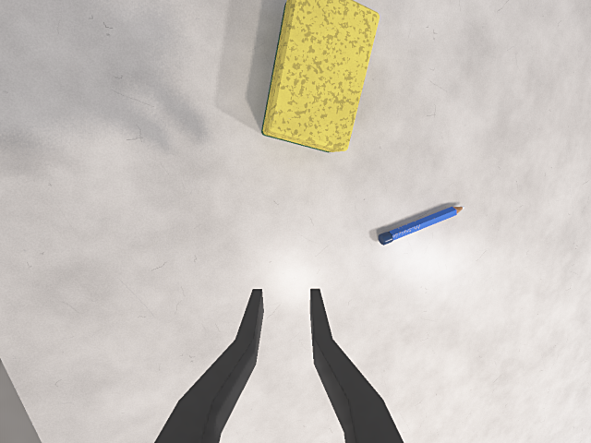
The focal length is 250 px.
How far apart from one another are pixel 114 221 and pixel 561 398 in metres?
0.665

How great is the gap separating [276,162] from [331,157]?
0.046m

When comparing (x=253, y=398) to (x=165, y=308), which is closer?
(x=165, y=308)

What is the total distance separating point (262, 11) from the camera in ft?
0.562

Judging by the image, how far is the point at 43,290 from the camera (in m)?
0.171

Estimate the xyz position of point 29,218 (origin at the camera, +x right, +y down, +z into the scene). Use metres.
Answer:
(-0.168, -0.002, 0.160)

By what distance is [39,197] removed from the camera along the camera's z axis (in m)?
0.159

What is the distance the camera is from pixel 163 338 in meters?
0.201

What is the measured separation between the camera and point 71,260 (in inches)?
6.75

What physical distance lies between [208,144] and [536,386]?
555 millimetres

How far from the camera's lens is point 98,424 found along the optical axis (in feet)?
0.660

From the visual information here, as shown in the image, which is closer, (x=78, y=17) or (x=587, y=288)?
(x=78, y=17)

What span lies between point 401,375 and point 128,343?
0.278 m

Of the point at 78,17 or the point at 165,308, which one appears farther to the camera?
the point at 165,308

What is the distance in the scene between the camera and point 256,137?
18.8 cm

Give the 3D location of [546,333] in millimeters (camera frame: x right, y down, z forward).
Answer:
(351, 157, 355)

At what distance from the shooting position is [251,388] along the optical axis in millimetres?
235
